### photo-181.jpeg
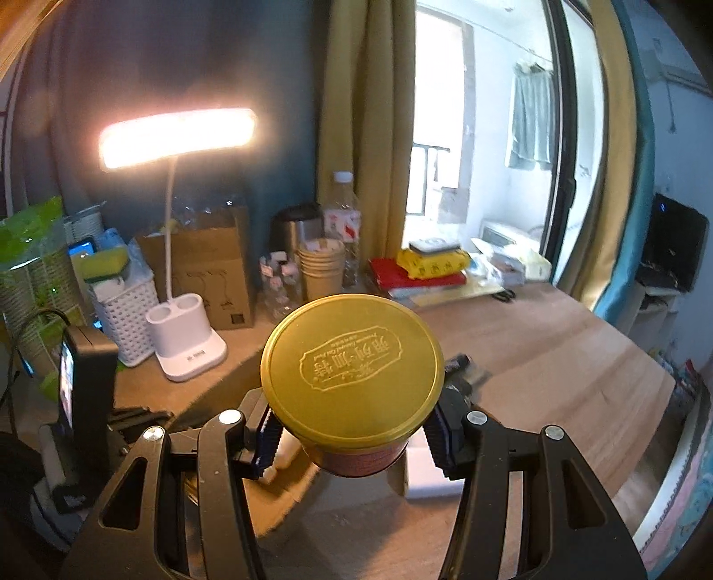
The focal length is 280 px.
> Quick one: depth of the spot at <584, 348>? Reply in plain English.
In camera coordinates, the spot at <584, 348> has a depth of 34.2 centimeters.
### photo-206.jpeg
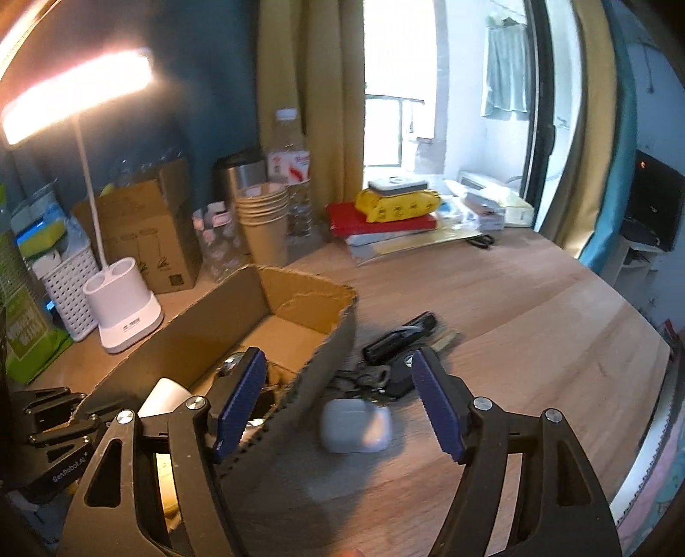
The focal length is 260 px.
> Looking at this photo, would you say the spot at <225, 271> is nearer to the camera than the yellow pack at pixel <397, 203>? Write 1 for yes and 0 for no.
1
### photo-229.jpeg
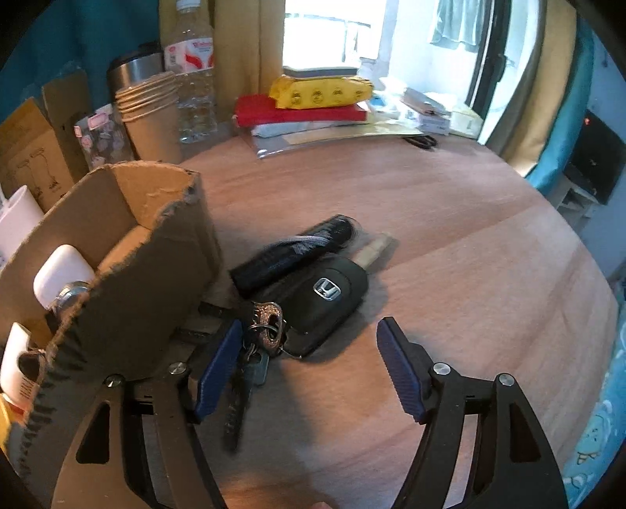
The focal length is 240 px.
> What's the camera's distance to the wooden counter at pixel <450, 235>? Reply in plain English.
The distance between the lens and the wooden counter at pixel <450, 235> is 18.5 centimeters.
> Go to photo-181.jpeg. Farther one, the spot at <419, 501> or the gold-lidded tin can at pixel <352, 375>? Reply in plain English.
Out of the spot at <419, 501> and the gold-lidded tin can at pixel <352, 375>, the one further from the camera is the spot at <419, 501>.
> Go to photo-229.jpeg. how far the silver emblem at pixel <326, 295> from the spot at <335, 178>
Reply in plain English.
The distance separating the silver emblem at pixel <326, 295> and the spot at <335, 178> is roughly 14.2 centimeters.
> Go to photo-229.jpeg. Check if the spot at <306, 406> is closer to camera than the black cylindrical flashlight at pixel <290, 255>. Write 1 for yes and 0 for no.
1
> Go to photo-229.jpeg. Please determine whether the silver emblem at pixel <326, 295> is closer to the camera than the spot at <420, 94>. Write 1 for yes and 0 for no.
1
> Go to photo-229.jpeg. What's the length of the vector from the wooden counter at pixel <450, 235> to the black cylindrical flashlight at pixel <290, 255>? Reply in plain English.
As the crow flies, the wooden counter at pixel <450, 235> to the black cylindrical flashlight at pixel <290, 255> is 14.2 centimeters.
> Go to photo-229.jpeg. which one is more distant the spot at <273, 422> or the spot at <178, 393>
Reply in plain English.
Of the spot at <273, 422> and the spot at <178, 393>, the more remote from the camera is the spot at <273, 422>.
